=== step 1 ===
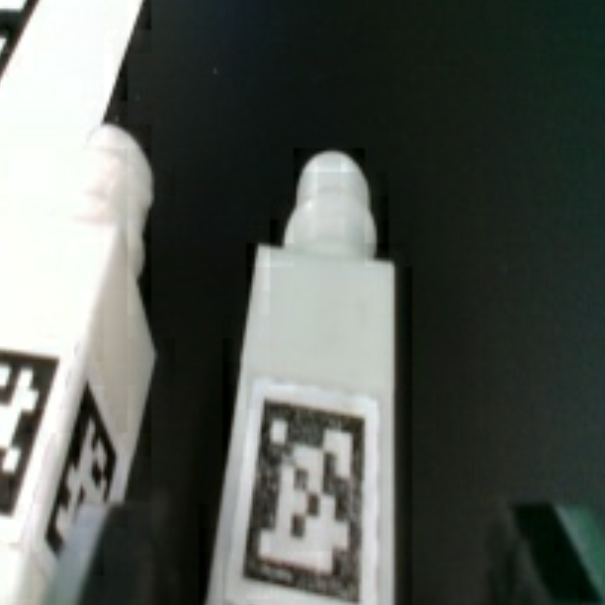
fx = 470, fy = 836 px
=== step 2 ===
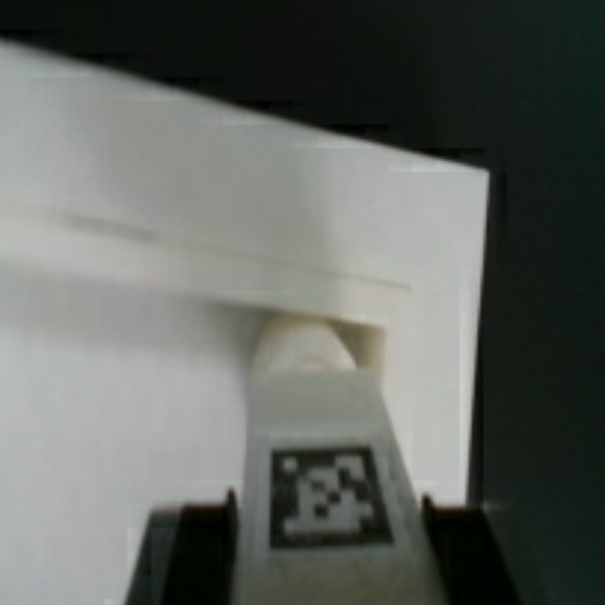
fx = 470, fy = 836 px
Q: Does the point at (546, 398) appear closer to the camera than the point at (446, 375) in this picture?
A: Nope
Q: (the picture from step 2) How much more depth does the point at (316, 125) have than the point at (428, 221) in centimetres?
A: 2.3 cm
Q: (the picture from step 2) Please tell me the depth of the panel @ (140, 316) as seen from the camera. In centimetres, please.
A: 14.3 cm
